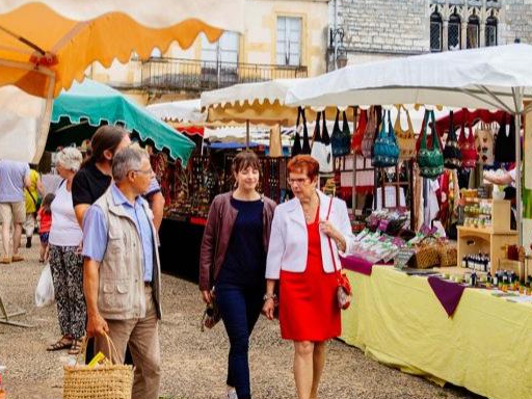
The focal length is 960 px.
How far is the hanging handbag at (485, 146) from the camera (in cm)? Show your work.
Opposite edges: (484, 125), (484, 166)
Actual span: about 37.0 cm
Apparent span = 166 - 125 = 41 px
Depth = focal length * actual span / apparent span = 960 * 37.0 / 41 = 866.3 cm
